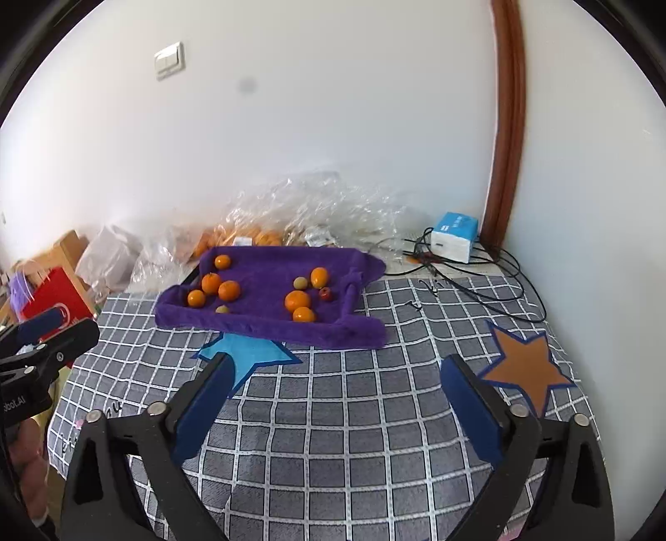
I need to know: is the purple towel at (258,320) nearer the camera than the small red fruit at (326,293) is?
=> yes
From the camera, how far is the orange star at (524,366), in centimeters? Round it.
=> 29
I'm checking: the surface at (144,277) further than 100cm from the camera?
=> no
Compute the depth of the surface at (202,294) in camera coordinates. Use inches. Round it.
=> 17
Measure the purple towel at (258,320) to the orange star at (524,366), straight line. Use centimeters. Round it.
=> 40
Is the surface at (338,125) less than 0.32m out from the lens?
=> no
